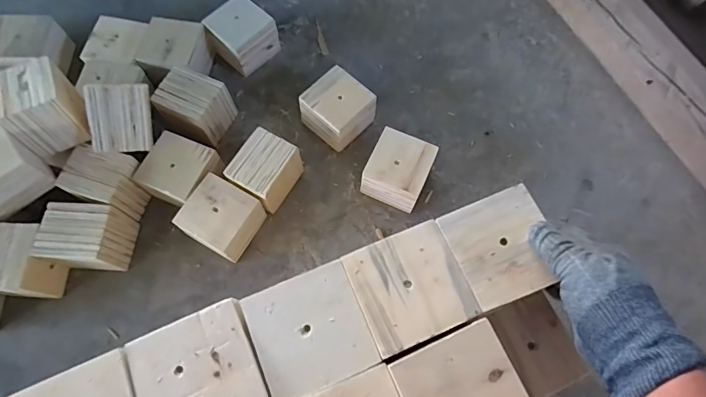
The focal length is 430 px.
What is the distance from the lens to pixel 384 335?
350 mm

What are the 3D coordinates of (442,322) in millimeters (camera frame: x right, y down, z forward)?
(73, 102, 354)

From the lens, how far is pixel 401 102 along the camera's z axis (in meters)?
0.788

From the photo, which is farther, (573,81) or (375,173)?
(573,81)

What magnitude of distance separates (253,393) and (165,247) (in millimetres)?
409

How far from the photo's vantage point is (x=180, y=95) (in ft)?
2.309

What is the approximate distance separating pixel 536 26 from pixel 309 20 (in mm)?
454

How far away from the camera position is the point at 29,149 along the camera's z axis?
2.043 ft

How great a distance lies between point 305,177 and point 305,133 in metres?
0.086

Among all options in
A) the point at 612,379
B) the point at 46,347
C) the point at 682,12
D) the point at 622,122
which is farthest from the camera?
the point at 682,12

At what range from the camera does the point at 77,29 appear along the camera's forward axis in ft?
2.795

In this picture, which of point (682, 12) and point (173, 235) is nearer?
point (173, 235)

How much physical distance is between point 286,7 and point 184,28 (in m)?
0.218

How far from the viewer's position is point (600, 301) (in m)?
0.310

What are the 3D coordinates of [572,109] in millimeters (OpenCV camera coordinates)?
(397, -161, 778)

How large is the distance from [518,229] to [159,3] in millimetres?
869

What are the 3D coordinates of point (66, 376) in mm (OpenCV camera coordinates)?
(-217, 135, 330)

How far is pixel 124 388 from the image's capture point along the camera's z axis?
0.331 meters

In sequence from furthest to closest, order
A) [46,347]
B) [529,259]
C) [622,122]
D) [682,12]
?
[682,12] → [622,122] → [46,347] → [529,259]

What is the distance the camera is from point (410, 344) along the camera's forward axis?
0.347 meters

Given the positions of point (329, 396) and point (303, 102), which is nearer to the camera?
point (329, 396)

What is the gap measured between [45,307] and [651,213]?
971mm

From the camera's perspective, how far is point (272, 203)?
2.252 ft
